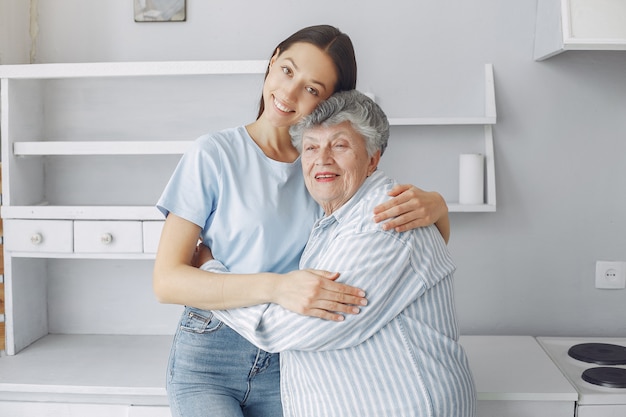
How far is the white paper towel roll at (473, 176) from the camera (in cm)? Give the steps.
Endpoints: (471, 153), (471, 205)
Actual size ≈ 17.1 cm
Size in the image = 205 - 153 = 52 px
Focal length ≈ 690 px
Distance from the camera = focal length * actual size / size in the image = 690 * 17.1 / 52 = 226.9 cm
